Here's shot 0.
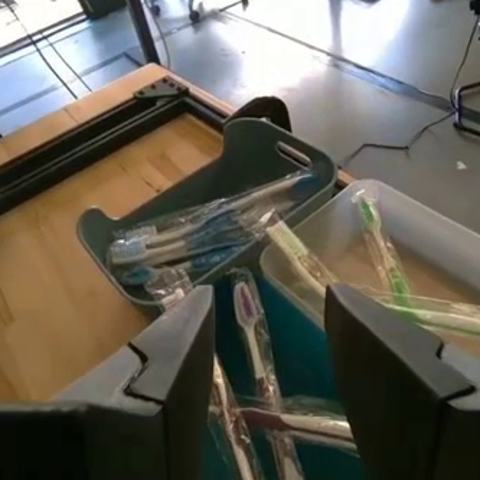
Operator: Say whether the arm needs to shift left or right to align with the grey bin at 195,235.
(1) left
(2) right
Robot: 1
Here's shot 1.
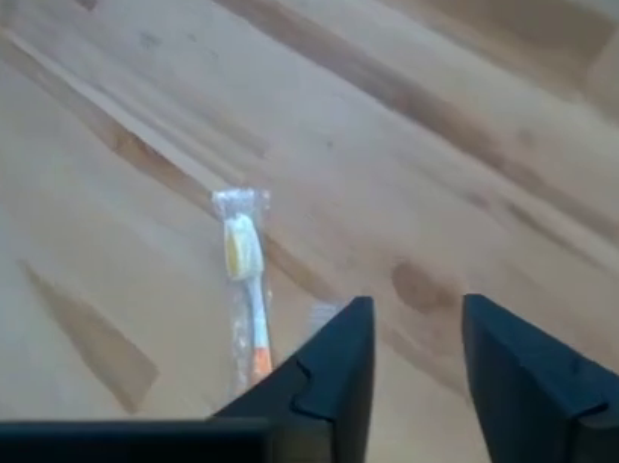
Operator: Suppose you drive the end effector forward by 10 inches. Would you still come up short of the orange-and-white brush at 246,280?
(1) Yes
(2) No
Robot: 2
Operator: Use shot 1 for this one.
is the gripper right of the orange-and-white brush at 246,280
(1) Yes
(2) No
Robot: 1
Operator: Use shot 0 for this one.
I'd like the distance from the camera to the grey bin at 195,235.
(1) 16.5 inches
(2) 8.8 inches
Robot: 1
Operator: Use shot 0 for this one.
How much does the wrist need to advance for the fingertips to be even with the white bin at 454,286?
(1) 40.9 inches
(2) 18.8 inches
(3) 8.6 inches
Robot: 3
